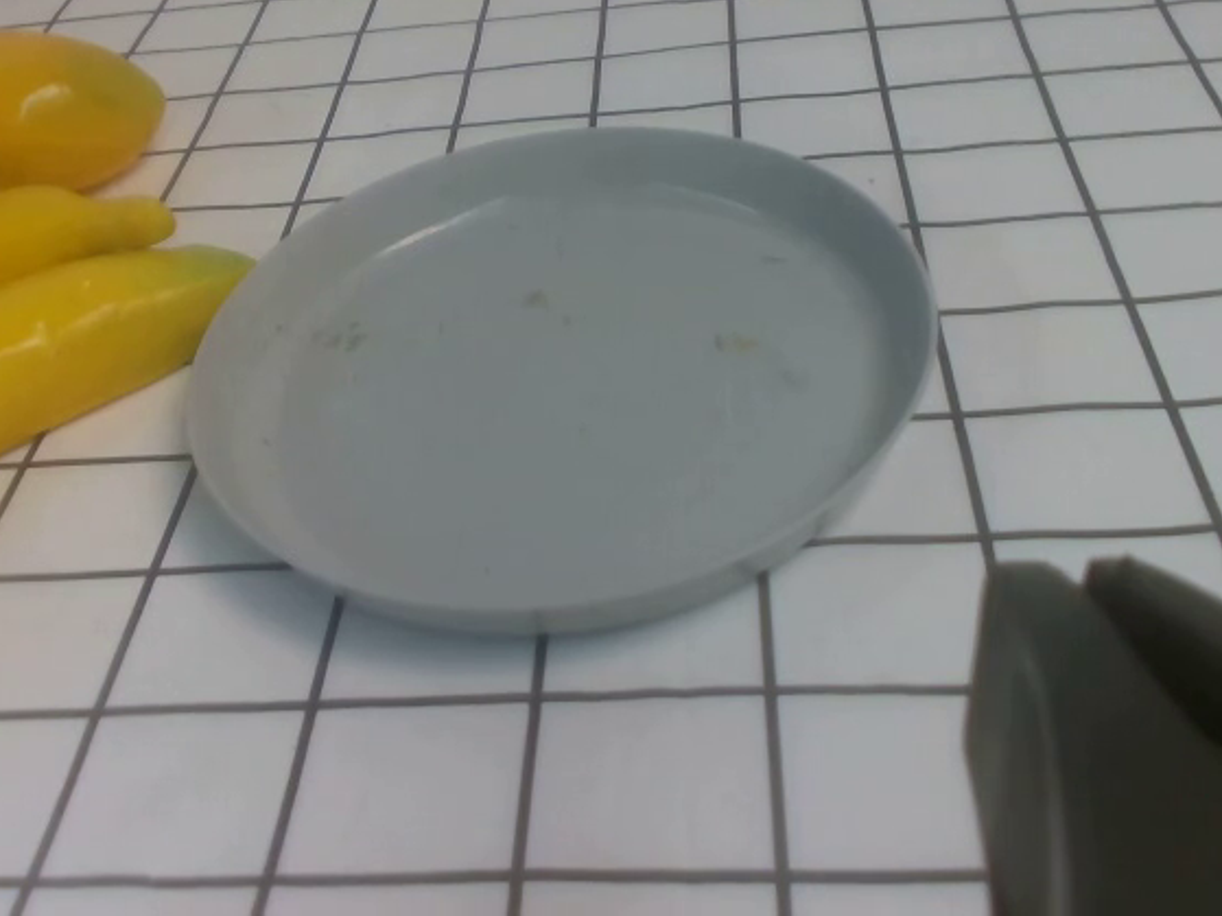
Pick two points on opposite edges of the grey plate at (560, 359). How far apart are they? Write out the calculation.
Real size ≈ 18.3 cm
Edge pixels: (189, 431), (939, 331)
Apparent size = √((939 - 189)² + (431 - 331)²) = 757 px
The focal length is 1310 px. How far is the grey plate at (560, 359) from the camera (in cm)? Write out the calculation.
Distance from the camera = focal length · real size / apparent size = 1310 · 18.3 / 757 = 31.7 cm
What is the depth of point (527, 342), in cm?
35.3
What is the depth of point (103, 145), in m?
0.431
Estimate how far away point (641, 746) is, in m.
0.260
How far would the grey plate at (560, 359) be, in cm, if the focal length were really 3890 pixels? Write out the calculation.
Distance from the camera = focal length · real size / apparent size = 3890 · 18.3 / 757 = 94.0 cm
